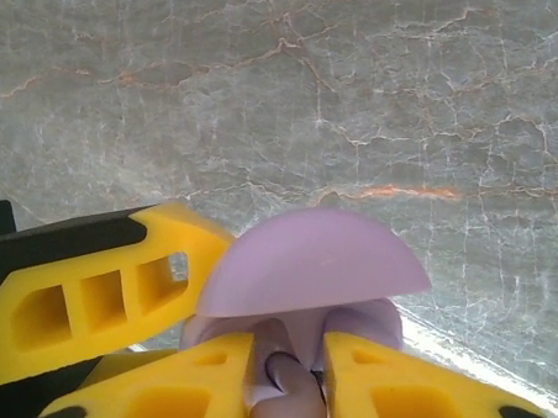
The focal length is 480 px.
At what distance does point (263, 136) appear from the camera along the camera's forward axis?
11.91 inches

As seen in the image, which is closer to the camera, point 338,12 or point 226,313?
point 226,313

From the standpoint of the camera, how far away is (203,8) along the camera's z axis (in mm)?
306

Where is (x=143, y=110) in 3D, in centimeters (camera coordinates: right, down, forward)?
(-9.6, -7.0, 33.9)

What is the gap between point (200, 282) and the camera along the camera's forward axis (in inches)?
4.01

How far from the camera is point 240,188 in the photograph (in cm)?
31.6

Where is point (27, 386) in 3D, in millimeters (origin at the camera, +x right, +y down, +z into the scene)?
(-58, 41, 116)

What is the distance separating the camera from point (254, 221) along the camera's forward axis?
1.035 feet

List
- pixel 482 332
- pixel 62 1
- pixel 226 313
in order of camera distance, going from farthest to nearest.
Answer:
pixel 62 1 → pixel 482 332 → pixel 226 313

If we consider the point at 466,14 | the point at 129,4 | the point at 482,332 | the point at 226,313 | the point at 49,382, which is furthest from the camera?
the point at 129,4

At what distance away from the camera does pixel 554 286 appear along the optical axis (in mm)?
246

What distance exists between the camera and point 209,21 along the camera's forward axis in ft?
1.00

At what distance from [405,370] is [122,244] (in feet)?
0.19

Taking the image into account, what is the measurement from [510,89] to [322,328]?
19.6cm

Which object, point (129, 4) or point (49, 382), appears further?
point (129, 4)

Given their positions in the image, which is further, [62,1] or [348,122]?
[62,1]

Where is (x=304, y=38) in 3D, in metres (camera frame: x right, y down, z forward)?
(0.015, -0.102, 0.280)

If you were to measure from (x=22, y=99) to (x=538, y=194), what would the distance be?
381mm

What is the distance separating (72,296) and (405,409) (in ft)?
0.21

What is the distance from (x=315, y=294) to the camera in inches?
3.44

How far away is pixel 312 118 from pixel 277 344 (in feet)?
0.69

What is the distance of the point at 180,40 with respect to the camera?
0.32m

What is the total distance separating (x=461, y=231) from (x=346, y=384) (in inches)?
8.27
